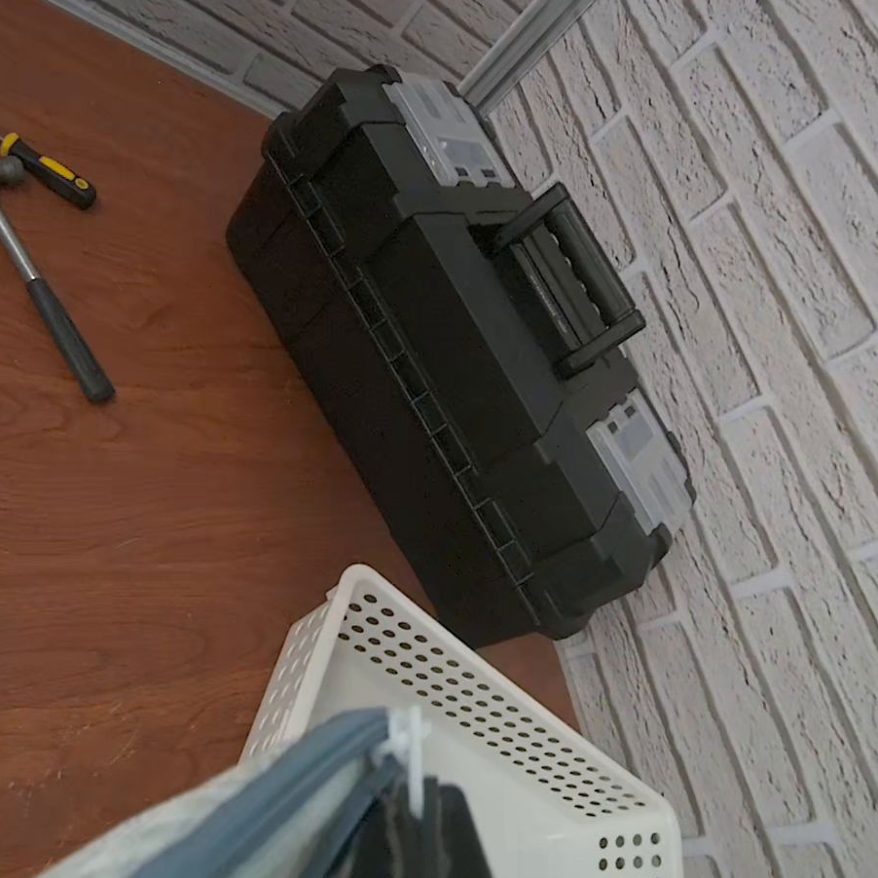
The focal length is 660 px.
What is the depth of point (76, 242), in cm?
44.7
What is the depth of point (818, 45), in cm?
57.6
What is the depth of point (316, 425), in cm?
53.0
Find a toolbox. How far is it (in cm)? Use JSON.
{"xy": [432, 338], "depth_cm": 46.9}
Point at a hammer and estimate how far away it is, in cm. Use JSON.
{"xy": [33, 279], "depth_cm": 40.4}
